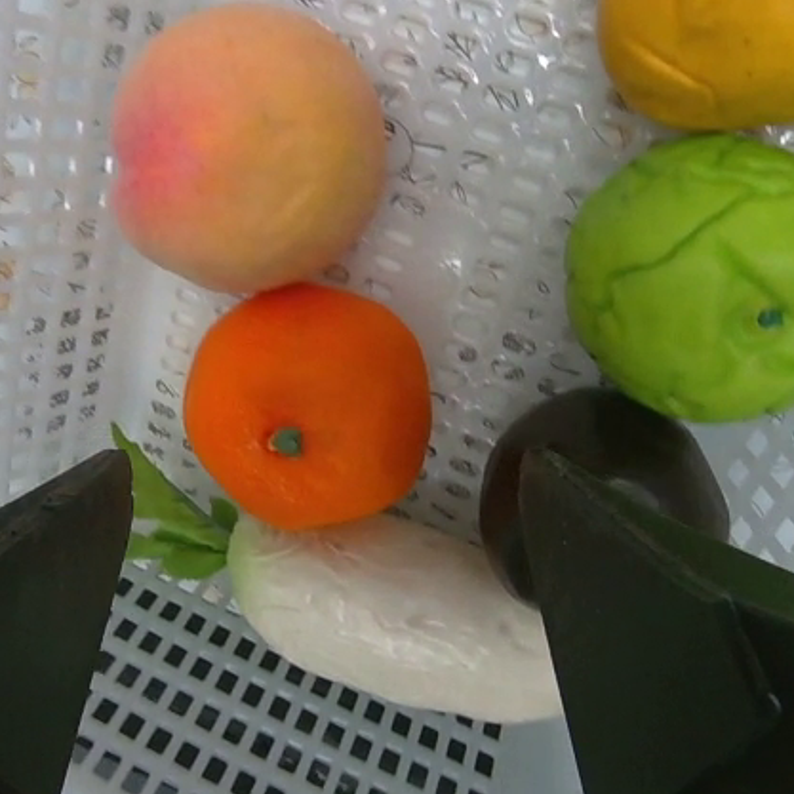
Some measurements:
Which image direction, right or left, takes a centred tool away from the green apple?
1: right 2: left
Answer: 2
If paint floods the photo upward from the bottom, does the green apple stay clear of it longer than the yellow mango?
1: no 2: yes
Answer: 1
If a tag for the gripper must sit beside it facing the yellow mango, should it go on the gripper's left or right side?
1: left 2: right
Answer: 2
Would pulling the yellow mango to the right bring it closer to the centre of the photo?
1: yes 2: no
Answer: 2
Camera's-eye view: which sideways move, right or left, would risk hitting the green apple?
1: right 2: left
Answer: 1
